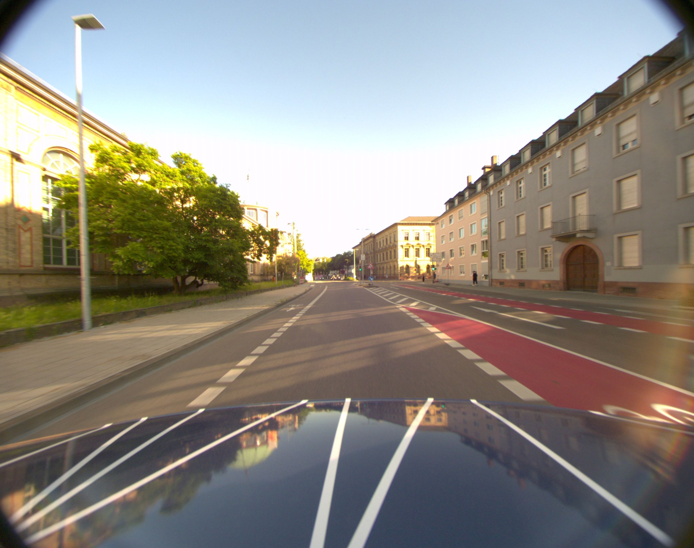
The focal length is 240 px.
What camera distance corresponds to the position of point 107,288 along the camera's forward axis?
44.4 ft

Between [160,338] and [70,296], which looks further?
[70,296]

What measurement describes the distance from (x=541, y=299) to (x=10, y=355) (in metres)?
21.7

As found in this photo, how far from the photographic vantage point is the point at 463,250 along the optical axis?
3472 centimetres

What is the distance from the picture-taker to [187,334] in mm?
7081

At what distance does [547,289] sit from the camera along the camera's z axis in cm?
2001

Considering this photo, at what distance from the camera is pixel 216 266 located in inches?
579

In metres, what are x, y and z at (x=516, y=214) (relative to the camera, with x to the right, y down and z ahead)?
(16.33, -6.08, 23.72)

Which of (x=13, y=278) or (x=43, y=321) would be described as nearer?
(x=43, y=321)

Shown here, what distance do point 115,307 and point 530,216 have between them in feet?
93.8

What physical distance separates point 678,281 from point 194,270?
2540 centimetres

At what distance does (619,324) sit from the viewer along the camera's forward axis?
7.40 meters

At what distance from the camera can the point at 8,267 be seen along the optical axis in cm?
953

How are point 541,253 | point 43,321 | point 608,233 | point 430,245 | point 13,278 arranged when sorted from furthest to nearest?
point 430,245 → point 541,253 → point 608,233 → point 13,278 → point 43,321

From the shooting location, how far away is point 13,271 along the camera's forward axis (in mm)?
9675

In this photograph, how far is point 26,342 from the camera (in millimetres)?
5595

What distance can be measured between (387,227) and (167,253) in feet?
233

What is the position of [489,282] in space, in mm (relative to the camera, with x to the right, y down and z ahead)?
(16398, 740, 28340)

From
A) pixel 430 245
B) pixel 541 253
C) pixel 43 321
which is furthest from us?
pixel 430 245

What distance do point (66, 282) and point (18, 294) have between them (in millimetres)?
1960

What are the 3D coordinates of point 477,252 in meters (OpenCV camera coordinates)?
(16.35, -3.09, 30.88)

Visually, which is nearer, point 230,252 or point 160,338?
point 160,338

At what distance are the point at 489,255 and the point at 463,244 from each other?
6.65 meters
